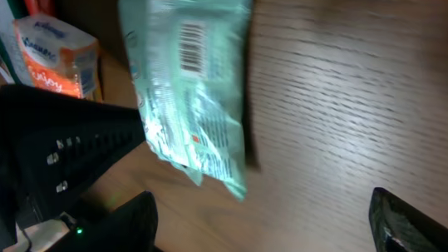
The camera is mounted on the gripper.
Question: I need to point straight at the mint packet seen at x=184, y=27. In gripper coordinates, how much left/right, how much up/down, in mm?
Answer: 40 millimetres to the left; 54 millimetres up

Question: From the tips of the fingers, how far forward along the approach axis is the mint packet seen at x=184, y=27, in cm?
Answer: approx. 7.6 centimetres

